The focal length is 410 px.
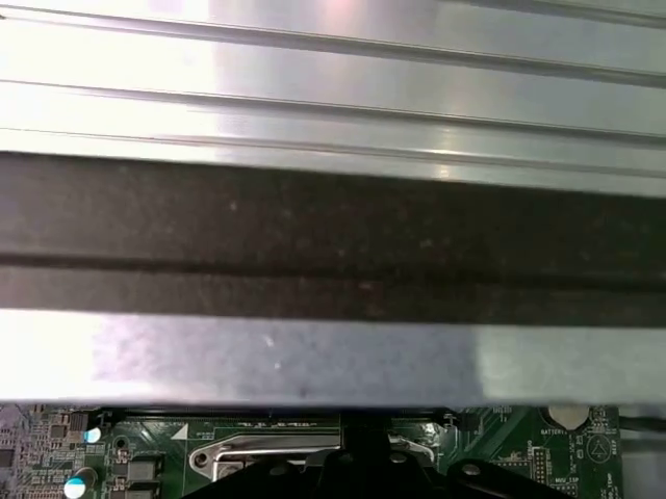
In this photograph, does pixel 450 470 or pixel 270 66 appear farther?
pixel 270 66

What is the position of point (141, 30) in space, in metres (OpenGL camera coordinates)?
(-0.100, 0.116, -0.211)

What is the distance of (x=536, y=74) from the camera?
0.237 m

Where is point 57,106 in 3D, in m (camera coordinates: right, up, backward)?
(-0.139, 0.075, -0.206)

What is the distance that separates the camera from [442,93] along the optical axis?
0.228 meters

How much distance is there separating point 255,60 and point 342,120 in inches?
2.19

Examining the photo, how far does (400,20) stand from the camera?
0.230 meters

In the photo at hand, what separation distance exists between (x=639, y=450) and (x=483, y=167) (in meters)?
0.166

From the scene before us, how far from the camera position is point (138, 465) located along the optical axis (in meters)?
0.158

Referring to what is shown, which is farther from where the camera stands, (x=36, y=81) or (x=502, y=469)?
(x=36, y=81)

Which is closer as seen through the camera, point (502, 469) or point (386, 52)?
point (502, 469)

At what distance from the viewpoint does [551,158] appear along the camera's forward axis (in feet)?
0.770

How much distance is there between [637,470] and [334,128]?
0.234 metres

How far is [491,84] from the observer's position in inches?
9.15

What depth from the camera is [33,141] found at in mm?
206

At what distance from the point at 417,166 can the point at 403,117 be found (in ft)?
0.091

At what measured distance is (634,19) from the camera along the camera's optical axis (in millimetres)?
248
